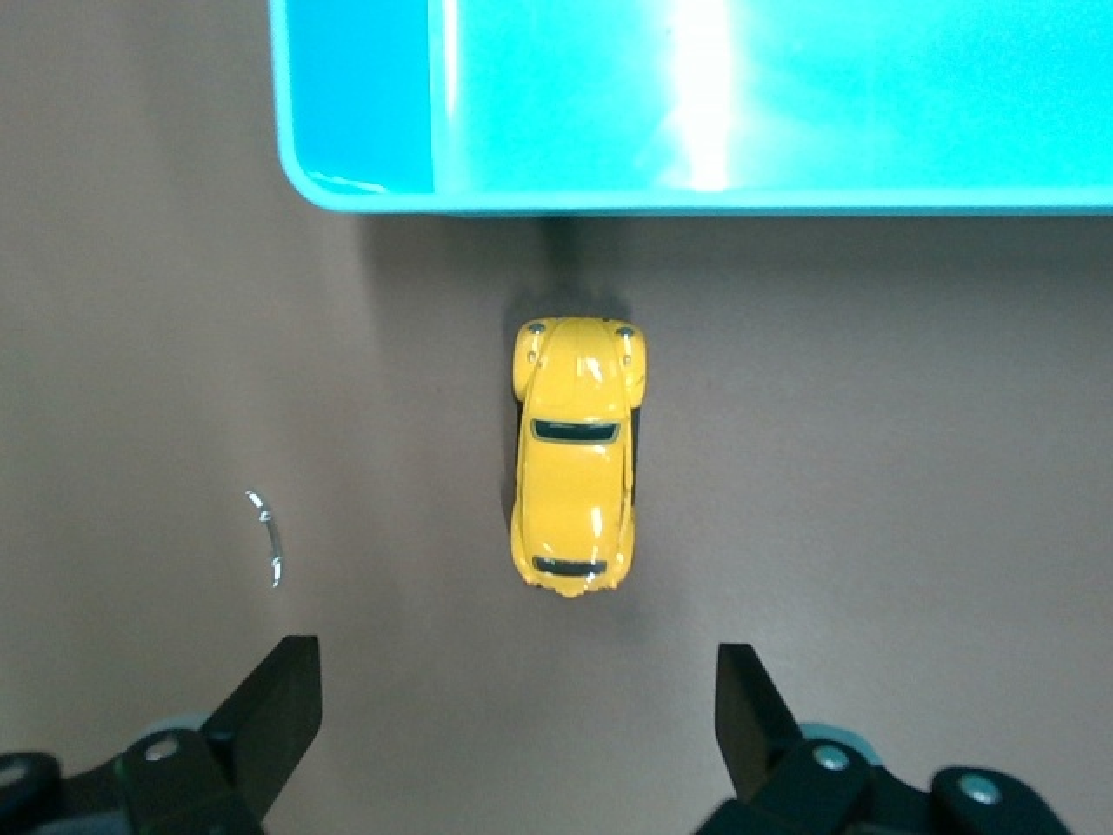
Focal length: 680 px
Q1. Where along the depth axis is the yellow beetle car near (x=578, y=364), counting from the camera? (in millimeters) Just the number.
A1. 233

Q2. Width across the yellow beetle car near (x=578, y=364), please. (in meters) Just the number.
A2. 0.041

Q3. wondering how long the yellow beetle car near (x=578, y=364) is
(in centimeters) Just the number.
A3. 10.0

